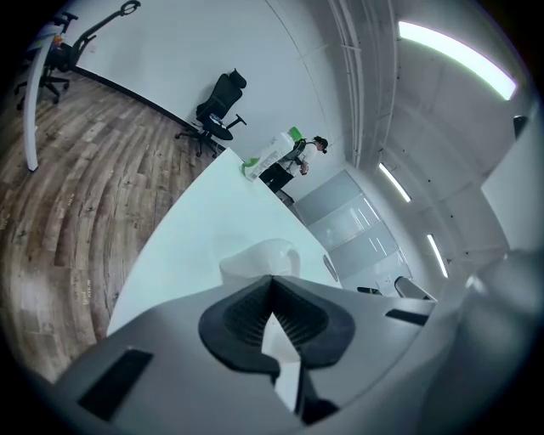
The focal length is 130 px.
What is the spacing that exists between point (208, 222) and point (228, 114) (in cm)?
237.4

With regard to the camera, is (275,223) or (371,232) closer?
(275,223)

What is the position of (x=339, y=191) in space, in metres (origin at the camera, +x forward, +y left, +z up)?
(4.355, -2.499, 0.916)

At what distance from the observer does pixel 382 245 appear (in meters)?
3.340

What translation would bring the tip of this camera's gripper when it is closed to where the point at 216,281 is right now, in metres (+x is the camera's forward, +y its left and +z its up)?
(0.031, 0.076, -0.027)

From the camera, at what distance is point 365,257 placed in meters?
3.517

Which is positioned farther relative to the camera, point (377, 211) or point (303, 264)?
point (377, 211)

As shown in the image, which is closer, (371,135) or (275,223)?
(275,223)

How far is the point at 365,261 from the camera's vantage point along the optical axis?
3495mm

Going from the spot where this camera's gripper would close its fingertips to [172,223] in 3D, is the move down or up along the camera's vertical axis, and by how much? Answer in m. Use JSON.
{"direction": "up", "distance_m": 0.044}

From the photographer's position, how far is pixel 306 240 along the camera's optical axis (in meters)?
0.595

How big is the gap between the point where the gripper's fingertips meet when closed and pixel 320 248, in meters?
0.714

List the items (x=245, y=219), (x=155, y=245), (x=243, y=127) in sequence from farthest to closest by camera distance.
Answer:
(x=243, y=127) → (x=245, y=219) → (x=155, y=245)

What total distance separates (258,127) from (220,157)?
2.401m

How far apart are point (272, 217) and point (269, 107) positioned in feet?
7.960

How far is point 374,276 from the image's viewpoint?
10.693 feet

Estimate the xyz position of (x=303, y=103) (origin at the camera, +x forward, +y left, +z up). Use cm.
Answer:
(195.9, -62.2, 218.8)

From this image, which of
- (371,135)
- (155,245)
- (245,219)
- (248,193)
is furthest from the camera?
(371,135)

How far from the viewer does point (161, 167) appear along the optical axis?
0.939m

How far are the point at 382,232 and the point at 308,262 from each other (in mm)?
4577

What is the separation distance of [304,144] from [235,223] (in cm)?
200.4

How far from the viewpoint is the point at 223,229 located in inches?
7.81

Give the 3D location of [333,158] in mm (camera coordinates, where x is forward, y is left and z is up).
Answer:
(3847, -2079, 1950)

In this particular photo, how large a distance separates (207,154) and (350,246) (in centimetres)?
462.2

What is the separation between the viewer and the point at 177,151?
1.221 m

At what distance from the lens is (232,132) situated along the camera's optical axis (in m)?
2.040

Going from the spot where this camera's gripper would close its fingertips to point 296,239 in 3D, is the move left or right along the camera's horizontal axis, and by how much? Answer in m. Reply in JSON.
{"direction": "right", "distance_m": 0.085}
